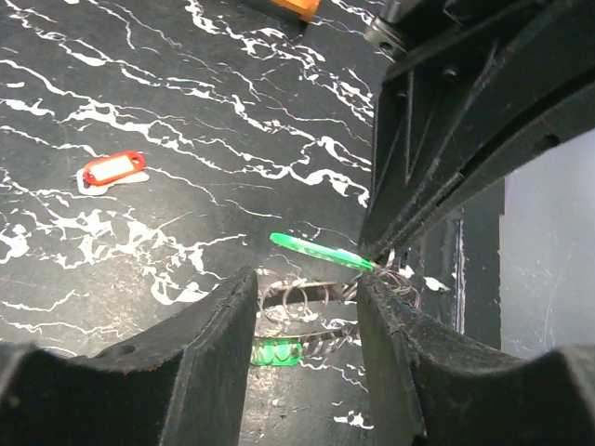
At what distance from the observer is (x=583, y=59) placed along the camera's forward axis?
0.353 feet

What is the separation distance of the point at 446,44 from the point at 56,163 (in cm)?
31.0

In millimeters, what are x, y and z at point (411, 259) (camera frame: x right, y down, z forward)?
(118, 38, 411)

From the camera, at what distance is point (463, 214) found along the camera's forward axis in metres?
0.452

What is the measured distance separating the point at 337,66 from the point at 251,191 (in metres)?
0.203

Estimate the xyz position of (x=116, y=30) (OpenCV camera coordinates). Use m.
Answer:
(-0.174, -0.186, 0.392)

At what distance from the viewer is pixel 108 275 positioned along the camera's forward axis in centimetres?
31.0

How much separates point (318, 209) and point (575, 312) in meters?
0.338

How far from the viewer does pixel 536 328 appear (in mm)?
430

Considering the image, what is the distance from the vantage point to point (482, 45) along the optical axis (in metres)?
0.131

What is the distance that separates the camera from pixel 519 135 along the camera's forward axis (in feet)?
0.432

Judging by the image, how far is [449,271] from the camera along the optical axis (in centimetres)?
42.0

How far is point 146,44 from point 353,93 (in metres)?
0.225

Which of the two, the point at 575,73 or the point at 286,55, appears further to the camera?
the point at 286,55

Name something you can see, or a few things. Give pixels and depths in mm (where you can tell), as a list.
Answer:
- keyring [276, 351]
- red key [112, 168]: 337 mm

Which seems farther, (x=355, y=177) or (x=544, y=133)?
(x=355, y=177)

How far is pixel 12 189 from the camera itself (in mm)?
310

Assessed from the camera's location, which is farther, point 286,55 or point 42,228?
point 286,55
